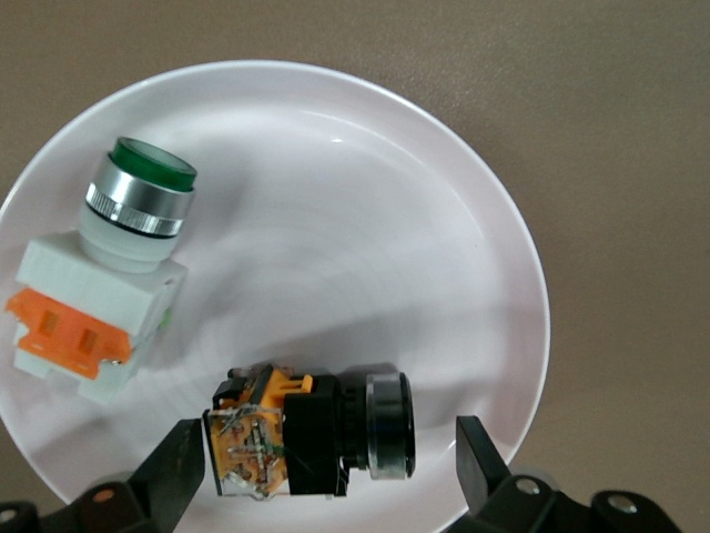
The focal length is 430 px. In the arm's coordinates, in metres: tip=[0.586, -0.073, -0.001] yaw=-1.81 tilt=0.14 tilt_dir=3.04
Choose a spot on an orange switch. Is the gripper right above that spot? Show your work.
Orange switch: at (306, 434)
Going straight down, the gripper lands at: (329, 424)
Gap right in the picture ≈ -0.006 m
Gap up in the picture ≈ 0.013 m, after correcting for the viewing angle (in raw pixels, the point is below the landing spot)
Picture right, in the arm's axes = (cos(yaw), sin(yaw)) = (cos(-1.81), sin(-1.81)) = (-0.237, -0.972)
Picture up, in the arm's axes = (-sin(yaw), cos(yaw)) = (0.972, -0.237)
Move = gap right × picture right + gap up × picture up = -0.006 × (-0.237, -0.972) + 0.013 × (0.972, -0.237) = (0.014, 0.003) m
Goal = tip + move = (0.586, -0.073) + (0.014, 0.003) = (0.600, -0.070) m
Distance to move = √(0.014² + 0.003²) = 0.014 m
Lined up (within 0.02 m)? 0.014 < 0.02, so yes
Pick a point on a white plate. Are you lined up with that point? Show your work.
White plate: at (444, 223)
Going straight down, the gripper lands at: (329, 424)
Gap right in the picture ≈ 0.041 m
Gap up in the picture ≈ 0.077 m
Picture right, in the arm's axes = (cos(yaw), sin(yaw)) = (cos(-1.81), sin(-1.81)) = (-0.237, -0.972)
Picture up, in the arm's axes = (-sin(yaw), cos(yaw)) = (0.972, -0.237)
Move = gap right × picture right + gap up × picture up = 0.041 × (-0.237, -0.972) + 0.077 × (0.972, -0.237) = (0.065, -0.058) m
Goal = tip + move = (0.586, -0.073) + (0.065, -0.058) = (0.651, -0.131) m
Distance to move = √(0.065² + (-0.058)²) = 0.087 m
Lined up (within 0.02 m)? 0.087 ≥ 0.02, so no
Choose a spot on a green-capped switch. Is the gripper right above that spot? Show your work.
Green-capped switch: at (104, 278)
Going straight down, the gripper lands at: (329, 424)
Gap right in the picture ≈ -0.061 m
Gap up in the picture ≈ 0.066 m
Picture right, in the arm's axes = (cos(yaw), sin(yaw)) = (cos(-1.81), sin(-1.81)) = (-0.237, -0.972)
Picture up, in the arm's axes = (-sin(yaw), cos(yaw)) = (0.972, -0.237)
Move = gap right × picture right + gap up × picture up = -0.061 × (-0.237, -0.972) + 0.066 × (0.972, -0.237) = (0.079, 0.044) m
Goal = tip + move = (0.586, -0.073) + (0.079, 0.044) = (0.665, -0.029) m
Distance to move = √(0.079² + 0.044²) = 0.090 m
Lined up (within 0.02 m)? 0.090 ≥ 0.02, so no
